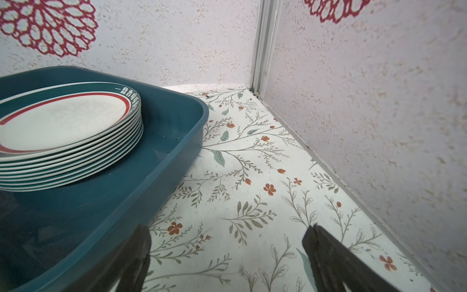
What's the fingertip-to-target distance if the target is the plates at 63,121, in centimetres? Number only.

28.4

